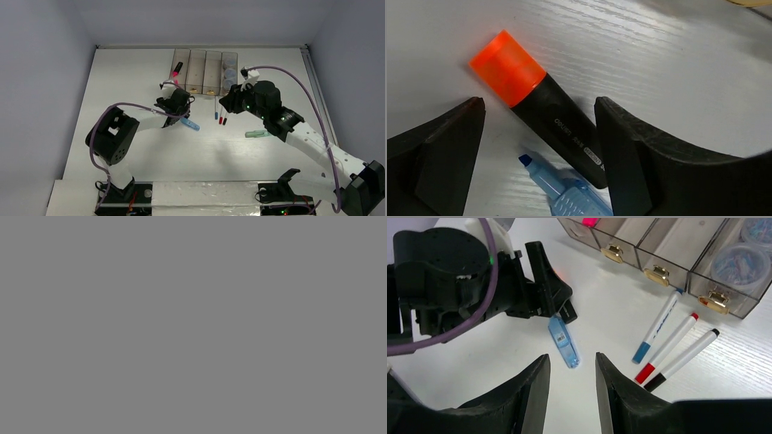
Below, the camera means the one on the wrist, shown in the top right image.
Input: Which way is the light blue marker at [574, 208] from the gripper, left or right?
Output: right
